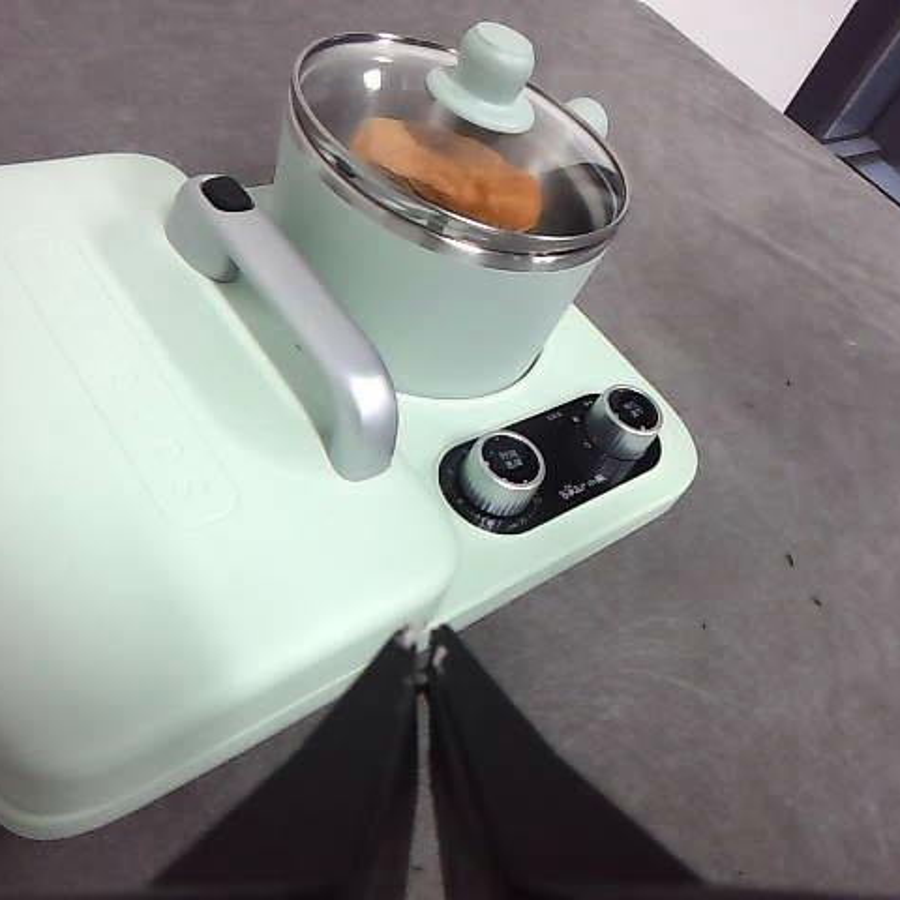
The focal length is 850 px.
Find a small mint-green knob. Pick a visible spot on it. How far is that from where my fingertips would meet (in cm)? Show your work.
Where the fingertips would meet: at (429, 655), depth ≈ 12.3 cm
Small mint-green knob: at (480, 89), depth ≈ 35.3 cm
Ahead = object depth - fingertip depth = 35.3 - 12.3 = 23.0 cm
Right of the fingertips ≈ 2.3 cm
Down from the fingertips ≈ -17.9 cm
Straight-line distance = √(ahead² + right² + down²) = √(23.0² + 2.3² + (-17.9)²) = 29.2 cm
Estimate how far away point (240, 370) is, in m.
0.330
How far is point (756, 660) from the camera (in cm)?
43.5
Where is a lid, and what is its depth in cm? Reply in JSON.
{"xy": [518, 186], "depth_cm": 39.8}
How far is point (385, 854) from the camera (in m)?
0.089
